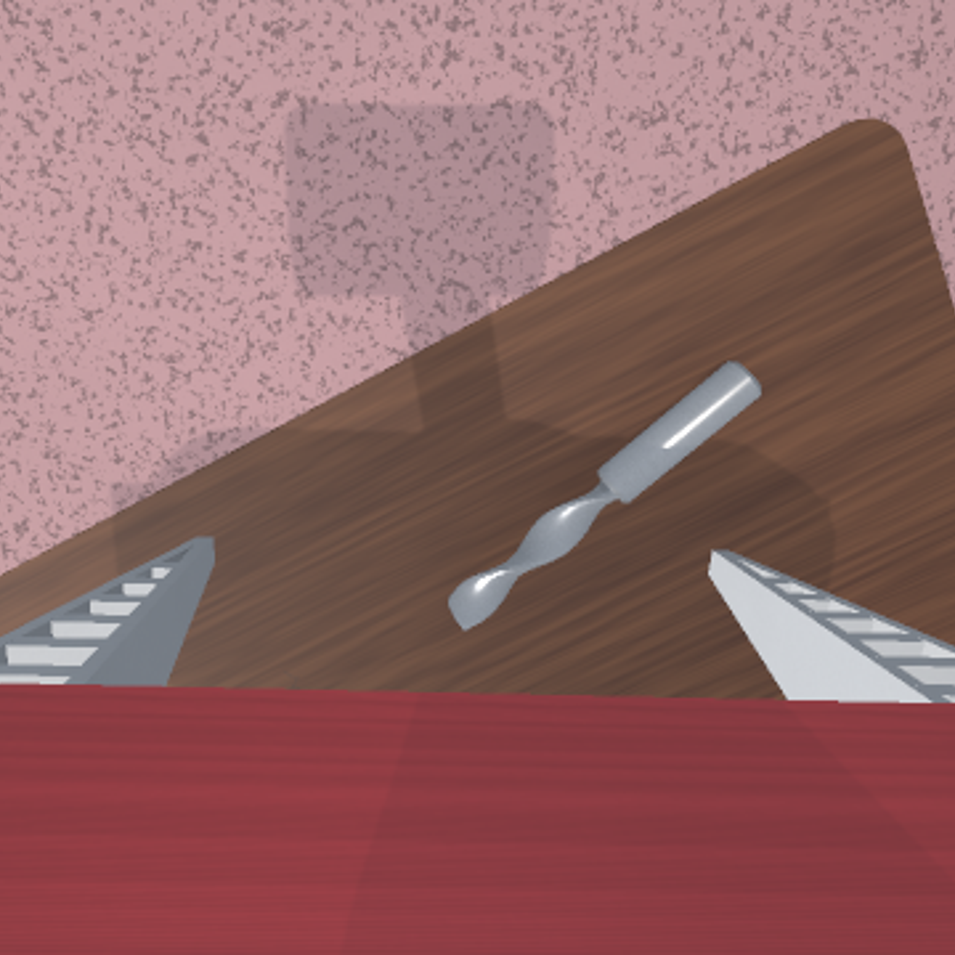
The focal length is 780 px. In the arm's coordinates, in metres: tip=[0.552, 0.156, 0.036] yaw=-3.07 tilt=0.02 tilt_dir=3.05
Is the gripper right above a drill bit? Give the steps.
Drill bit: at (614, 481)
Where the gripper would land: (449, 495)
Gap right in the image ~ 0.040 m
Gap up in the image ~ 0.008 m
Image right, in the arm's axes = (cos(yaw), sin(yaw)) = (cos(-3.07), sin(-3.07)) = (-0.997, -0.072)
Image up, in the arm's axes = (-sin(yaw), cos(yaw)) = (0.072, -0.997)
Move = gap right * image right + gap up * image up = 0.040 * (-0.997, -0.072) + 0.008 * (0.072, -0.997) = (-0.039, -0.011) m
Target = tip + move = (0.552, 0.156) + (-0.039, -0.011) = (0.513, 0.145) m
Distance to move = sqrt((-0.039)**2 + (-0.011)**2) = 0.041 m
Lined up (within 0.02 m)? 0.041 >= 0.02, so no
